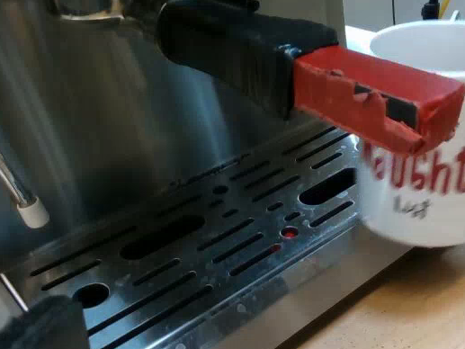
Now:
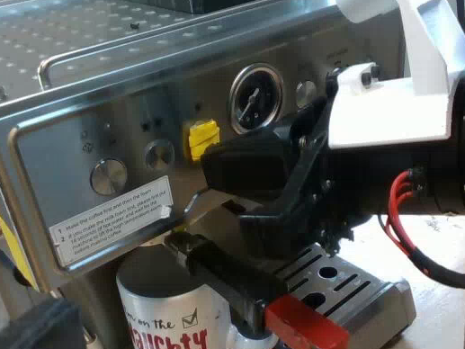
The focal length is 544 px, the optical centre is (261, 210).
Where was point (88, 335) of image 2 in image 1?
[24, 193]
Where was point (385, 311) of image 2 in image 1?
hidden
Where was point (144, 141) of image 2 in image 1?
out of view
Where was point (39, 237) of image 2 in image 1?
out of view
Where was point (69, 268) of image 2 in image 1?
out of view
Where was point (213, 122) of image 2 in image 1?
out of view
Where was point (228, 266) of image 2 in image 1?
[228, 15]
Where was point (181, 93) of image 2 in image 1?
out of view
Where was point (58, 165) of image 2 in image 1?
out of view
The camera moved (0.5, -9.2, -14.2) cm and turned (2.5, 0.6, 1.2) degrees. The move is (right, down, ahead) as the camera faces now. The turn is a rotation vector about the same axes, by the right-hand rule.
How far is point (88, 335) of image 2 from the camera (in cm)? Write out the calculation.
In image 1: (24, 193)
Lens distortion: small
Corrected for the turn = (24, 193) rotated by (-2.5, -0.6, -1.2) degrees = (17, 222)
Shift in y = 222 - 335 = -113 px
Pixels from centre = 222 - 210 = 12 px
Depth = (focal length × move down - pixels from centre × move ahead) / shift = (544 × (-9.2) - 12 × (-14.2)) / (-113) = (-5004.8 - (-170.4)) / (-113) = -4834.4 / (-113) = 42.8 cm
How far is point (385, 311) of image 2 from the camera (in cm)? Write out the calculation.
In image 1: hidden, so can't triangulate
Depth ≈ 50.4 cm
